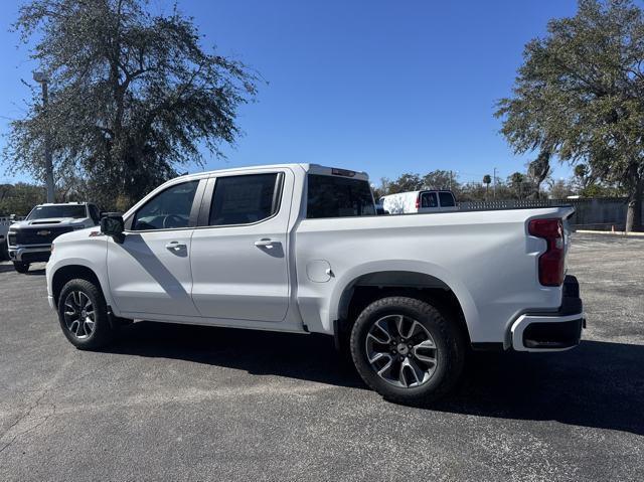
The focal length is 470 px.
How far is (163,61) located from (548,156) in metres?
21.5

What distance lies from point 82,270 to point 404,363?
392cm

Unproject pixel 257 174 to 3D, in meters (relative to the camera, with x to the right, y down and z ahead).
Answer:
(-0.61, -0.63, 4.47)

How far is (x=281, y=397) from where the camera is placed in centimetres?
400

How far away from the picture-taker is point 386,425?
3.47m

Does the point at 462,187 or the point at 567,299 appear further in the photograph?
the point at 462,187

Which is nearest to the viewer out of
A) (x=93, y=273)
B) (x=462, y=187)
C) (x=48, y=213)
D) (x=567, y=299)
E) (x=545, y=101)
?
(x=567, y=299)

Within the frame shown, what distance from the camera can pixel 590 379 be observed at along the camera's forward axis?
13.6 ft

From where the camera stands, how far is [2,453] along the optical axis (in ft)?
10.7

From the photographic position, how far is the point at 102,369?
4.84 m

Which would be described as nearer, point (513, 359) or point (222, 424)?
point (222, 424)

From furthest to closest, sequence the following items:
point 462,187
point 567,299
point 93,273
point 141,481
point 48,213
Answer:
point 462,187 → point 48,213 → point 93,273 → point 567,299 → point 141,481

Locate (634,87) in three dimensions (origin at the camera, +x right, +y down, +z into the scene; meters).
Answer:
(13.36, -6.59, 20.22)

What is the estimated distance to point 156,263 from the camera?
480cm

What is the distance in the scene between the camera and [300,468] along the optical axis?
296 centimetres

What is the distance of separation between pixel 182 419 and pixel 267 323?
1061 mm

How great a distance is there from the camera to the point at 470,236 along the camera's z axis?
3.39 metres

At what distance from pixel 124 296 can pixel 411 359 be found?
124 inches

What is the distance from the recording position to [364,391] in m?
4.06

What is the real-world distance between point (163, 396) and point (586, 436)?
329 centimetres

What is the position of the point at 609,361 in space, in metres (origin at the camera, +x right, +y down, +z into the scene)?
(2.80, 1.18, 4.61)

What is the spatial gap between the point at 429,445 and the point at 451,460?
0.21 metres

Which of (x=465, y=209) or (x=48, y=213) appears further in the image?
(x=48, y=213)
